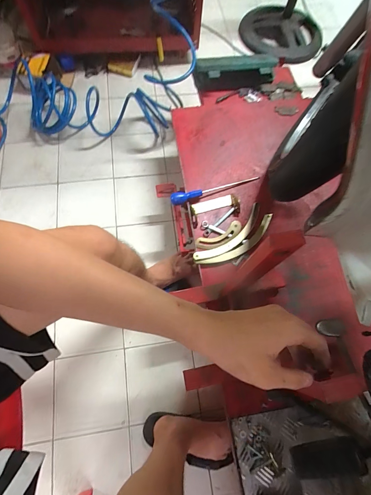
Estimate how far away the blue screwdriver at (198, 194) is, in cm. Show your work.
Opposite edges: (170, 195), (259, 178)
True span across the view ≈ 26.4 cm
Apparent span = √((259 − 170)² + (195 − 178)²) = 91 px
Focal length ≈ 260 px
Distance from the camera = focal length × true span / apparent span = 260 × 26.4 / 91 = 75.4 cm
